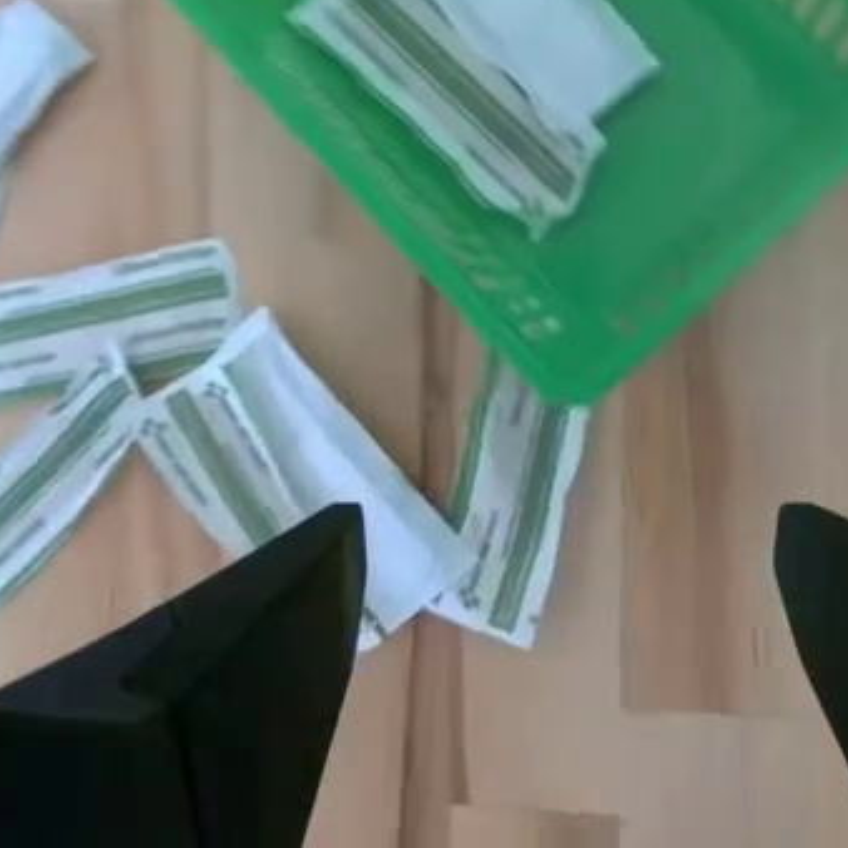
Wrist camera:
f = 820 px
<question>Panning which way, left or right, would bring the plain white packet located at 23,58 through the centre of the view before it exits?</question>
<answer>left</answer>
<question>Which side of the long white strip packet located at 151,299 is the midpoint between the long white strip packet located at 151,299 and the plain white packet located at 23,58, left or right?</question>
<answer>left</answer>
<question>Reading the photo left to right like a line of English text, do you come to the green basket located at 809,36 after or before the photo's centre?</question>
<answer>after</answer>
<question>Stitching this image onto the right end of a panorama, would the long white strip packet located at 151,299 sit nearer the stitch line than the far edge?</question>
<answer>yes</answer>
